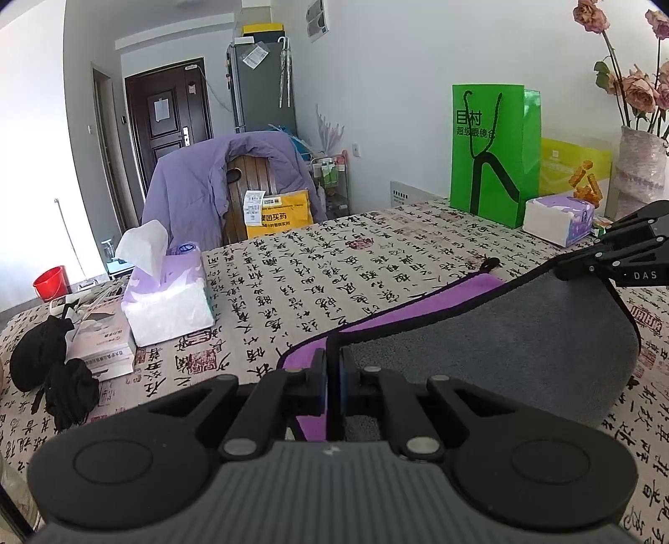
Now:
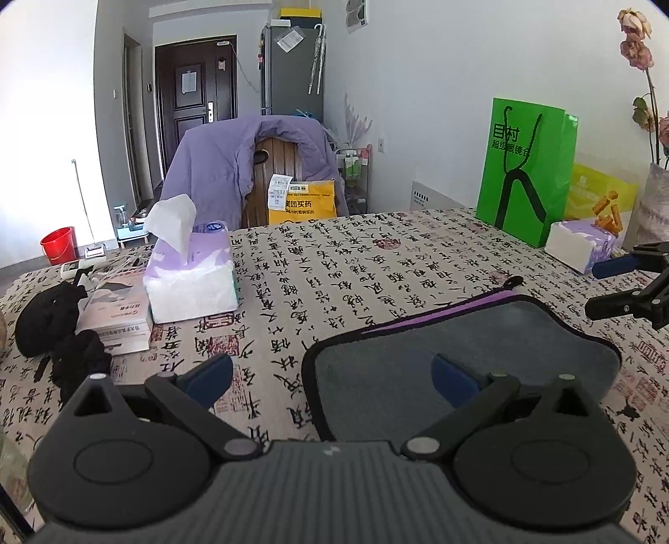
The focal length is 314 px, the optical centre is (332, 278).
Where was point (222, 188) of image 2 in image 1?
[199, 211]
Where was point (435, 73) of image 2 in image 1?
[399, 70]
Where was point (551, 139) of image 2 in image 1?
[514, 117]
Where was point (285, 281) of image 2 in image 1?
[259, 293]
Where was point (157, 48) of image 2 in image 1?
[127, 79]
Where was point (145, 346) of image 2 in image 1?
[130, 369]
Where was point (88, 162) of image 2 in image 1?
[71, 200]
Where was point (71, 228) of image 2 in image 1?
[62, 267]
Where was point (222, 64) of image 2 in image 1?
[192, 88]
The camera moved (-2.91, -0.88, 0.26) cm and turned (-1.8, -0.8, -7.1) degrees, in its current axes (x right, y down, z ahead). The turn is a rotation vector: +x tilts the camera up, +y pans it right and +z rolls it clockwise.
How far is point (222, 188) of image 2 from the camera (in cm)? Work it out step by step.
Match in image 1: (199, 211)
Lens distortion: too large to triangulate
Estimated depth ≈ 83.5 cm
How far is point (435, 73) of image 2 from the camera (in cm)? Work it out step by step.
Match in image 1: (399, 70)
Lens distortion: too large to triangulate
Estimated depth ≈ 116.3 cm
